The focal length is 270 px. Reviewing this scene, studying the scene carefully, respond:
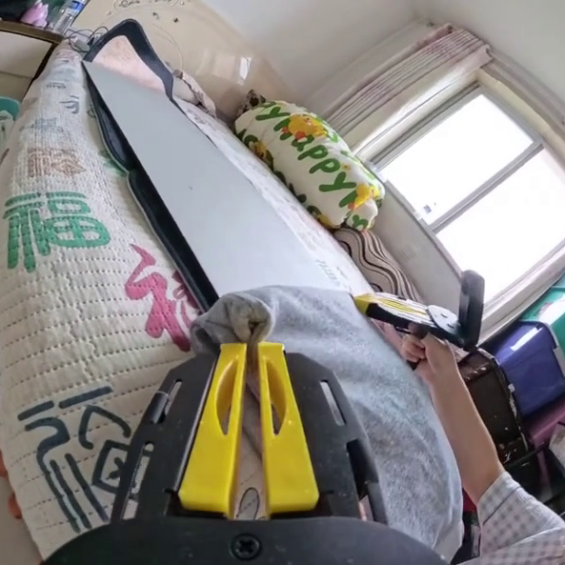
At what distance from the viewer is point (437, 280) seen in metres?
2.141

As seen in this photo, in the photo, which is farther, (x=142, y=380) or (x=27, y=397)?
(x=142, y=380)

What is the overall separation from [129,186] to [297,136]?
1.817m

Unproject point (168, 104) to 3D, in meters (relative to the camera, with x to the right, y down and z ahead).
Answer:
(-0.513, -0.888, 1.084)

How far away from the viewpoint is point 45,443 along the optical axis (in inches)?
4.09

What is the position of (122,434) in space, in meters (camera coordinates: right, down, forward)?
(-0.109, 0.099, 0.139)

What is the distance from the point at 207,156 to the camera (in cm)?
75.7

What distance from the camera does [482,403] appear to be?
1251 millimetres

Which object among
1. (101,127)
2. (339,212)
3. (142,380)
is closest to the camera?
(142,380)

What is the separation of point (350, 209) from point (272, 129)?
825 millimetres

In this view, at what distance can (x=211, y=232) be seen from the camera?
0.397m

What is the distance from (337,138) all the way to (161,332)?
224.6 cm

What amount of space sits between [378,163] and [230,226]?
269.6cm

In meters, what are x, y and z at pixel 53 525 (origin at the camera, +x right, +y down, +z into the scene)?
(-0.139, 0.140, 0.075)

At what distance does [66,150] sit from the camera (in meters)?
0.305

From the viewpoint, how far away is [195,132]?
0.932 meters

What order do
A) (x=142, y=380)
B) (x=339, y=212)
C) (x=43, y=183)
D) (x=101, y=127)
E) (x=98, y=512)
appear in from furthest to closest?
(x=339, y=212)
(x=101, y=127)
(x=43, y=183)
(x=142, y=380)
(x=98, y=512)

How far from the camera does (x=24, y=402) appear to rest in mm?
112

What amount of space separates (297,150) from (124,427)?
2038 mm

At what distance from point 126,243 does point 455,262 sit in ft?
8.216

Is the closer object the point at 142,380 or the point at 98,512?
the point at 98,512

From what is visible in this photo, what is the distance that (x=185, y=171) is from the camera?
1.690 feet

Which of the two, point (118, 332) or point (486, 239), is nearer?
point (118, 332)
